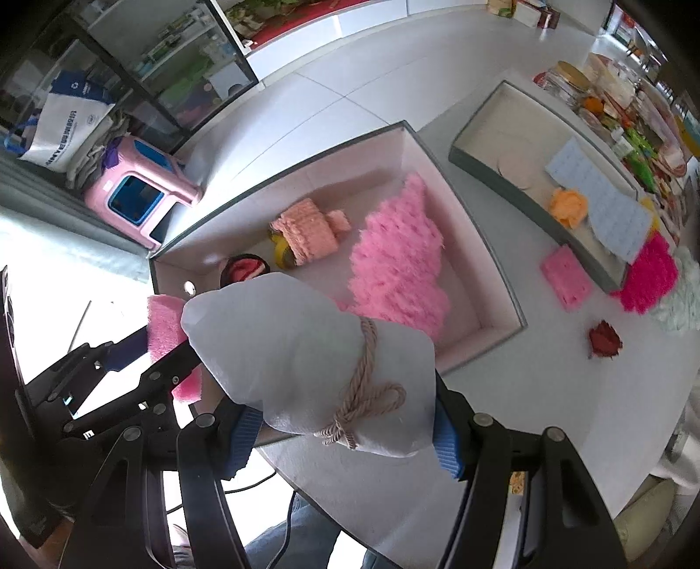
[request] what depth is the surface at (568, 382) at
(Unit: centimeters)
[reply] About 22.5 cm from the camera.
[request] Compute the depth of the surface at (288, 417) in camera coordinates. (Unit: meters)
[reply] 0.085 m.
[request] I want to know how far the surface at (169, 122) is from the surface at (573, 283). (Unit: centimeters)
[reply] That's roughly 147.7 cm.
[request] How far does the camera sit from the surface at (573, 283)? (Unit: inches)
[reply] Looks like 8.8 in.
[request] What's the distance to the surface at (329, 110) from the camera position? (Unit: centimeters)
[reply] Maybe 94.4 cm.
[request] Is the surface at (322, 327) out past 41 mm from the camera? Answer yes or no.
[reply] yes
